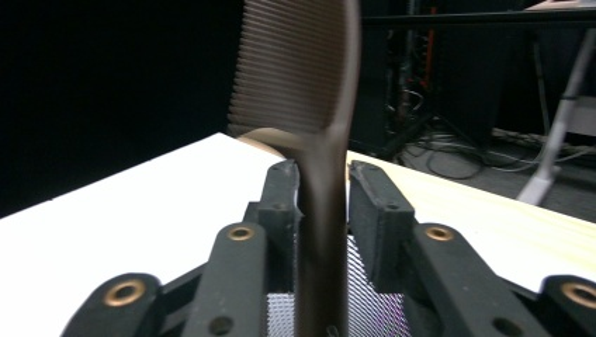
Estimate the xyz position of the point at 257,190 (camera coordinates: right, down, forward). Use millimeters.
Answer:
(-45, 25, 349)

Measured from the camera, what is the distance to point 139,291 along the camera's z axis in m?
0.057

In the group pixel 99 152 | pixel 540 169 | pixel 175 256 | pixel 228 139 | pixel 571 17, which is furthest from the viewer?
pixel 540 169

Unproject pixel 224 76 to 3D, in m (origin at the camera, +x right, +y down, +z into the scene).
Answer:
(-0.195, -0.244, 0.814)

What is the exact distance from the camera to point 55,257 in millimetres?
283

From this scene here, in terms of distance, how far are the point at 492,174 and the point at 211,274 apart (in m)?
1.660

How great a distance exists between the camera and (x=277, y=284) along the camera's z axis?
75 millimetres

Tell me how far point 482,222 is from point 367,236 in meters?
0.268

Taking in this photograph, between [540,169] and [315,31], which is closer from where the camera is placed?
[315,31]

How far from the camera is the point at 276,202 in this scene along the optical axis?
0.246 ft

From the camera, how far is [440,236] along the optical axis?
2.68 inches

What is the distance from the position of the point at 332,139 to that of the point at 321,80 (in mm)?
25

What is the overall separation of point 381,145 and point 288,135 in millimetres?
1511

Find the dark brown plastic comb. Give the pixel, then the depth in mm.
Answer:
(309, 106), 115 mm

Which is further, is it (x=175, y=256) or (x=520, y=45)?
(x=520, y=45)

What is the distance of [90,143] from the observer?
2.070 ft

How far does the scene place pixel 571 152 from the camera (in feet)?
4.717

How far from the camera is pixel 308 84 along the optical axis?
0.116m
